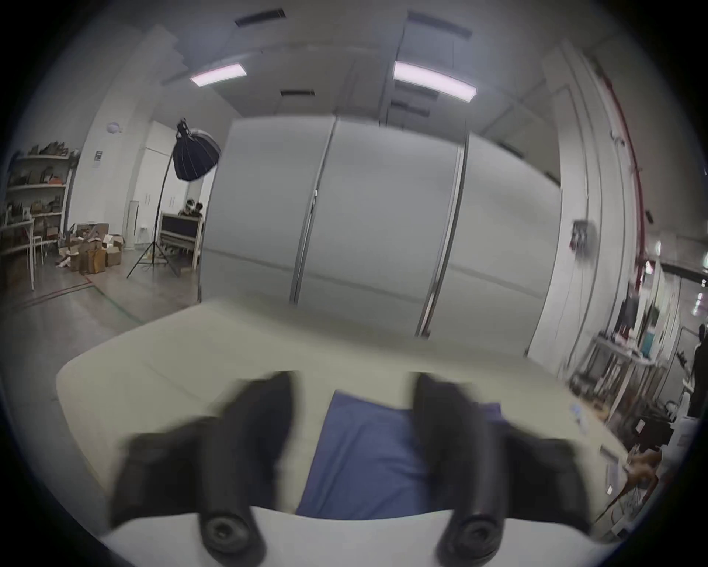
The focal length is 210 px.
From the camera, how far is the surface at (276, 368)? 23.1 in
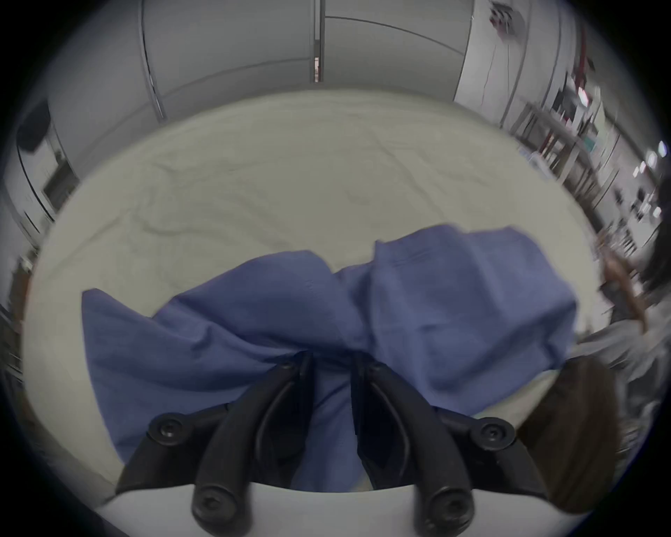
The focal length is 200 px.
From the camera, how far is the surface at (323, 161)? 8.4 in
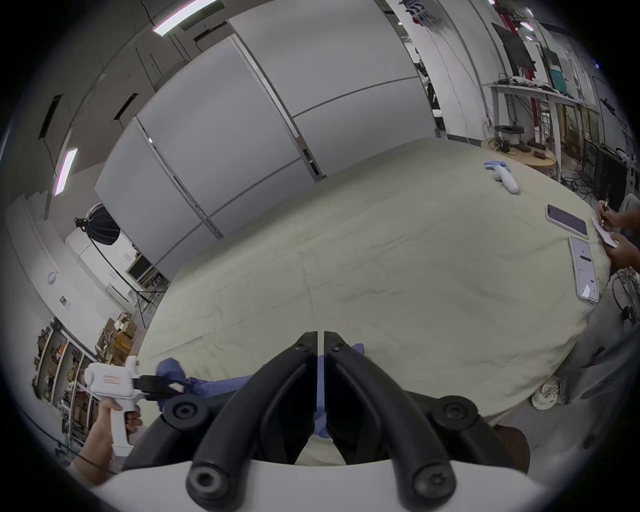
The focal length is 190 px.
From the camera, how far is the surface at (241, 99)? 38.5 in
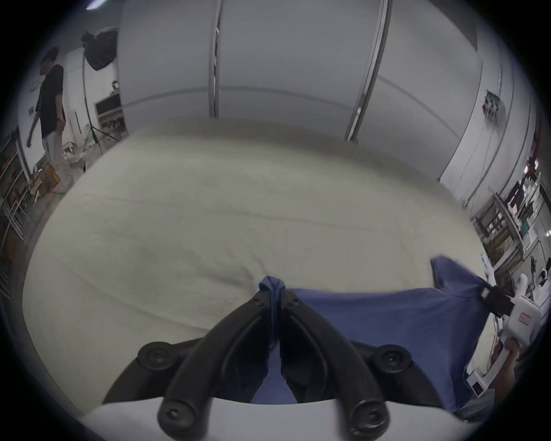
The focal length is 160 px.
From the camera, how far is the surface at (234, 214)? 11.7 in
